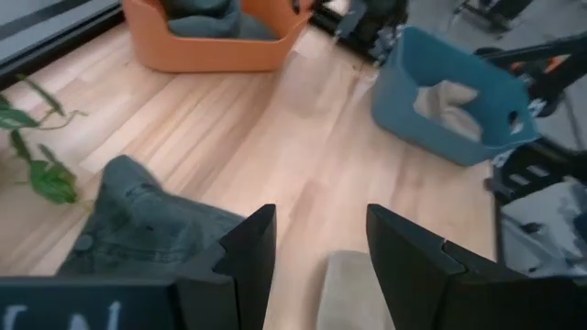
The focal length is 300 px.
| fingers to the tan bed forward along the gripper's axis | No tan bed in this image |
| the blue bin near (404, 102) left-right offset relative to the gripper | Right: 0.166 metres |
